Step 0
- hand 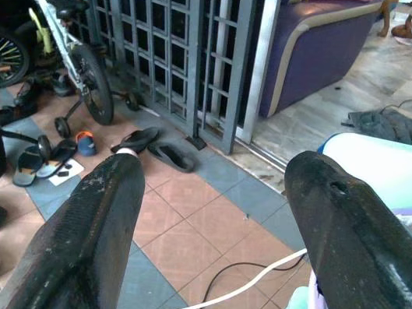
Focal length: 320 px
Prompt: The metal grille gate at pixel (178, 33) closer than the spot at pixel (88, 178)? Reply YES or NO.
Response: NO

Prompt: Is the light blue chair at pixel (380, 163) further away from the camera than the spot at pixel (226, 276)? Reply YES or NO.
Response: NO

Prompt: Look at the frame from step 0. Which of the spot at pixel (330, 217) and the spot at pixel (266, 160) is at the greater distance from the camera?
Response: spot at pixel (266, 160)

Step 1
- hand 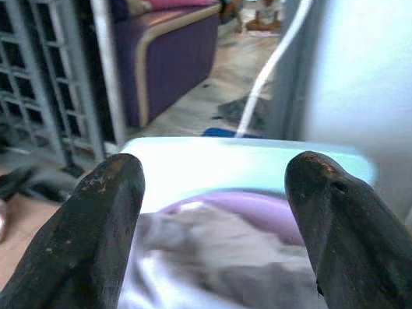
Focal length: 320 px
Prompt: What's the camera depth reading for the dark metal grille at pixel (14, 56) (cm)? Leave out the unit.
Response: 108.8

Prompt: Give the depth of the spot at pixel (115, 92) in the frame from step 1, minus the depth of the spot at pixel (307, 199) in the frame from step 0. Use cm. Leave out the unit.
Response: 105.8

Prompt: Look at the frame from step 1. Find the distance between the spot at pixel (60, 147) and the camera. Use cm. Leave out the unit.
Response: 120.2

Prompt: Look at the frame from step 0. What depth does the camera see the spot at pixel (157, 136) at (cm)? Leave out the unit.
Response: 135.5

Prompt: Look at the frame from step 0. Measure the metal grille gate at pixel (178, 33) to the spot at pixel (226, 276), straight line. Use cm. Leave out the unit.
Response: 89.8

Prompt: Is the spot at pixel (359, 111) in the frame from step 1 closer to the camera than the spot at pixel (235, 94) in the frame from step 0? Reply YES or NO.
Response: YES

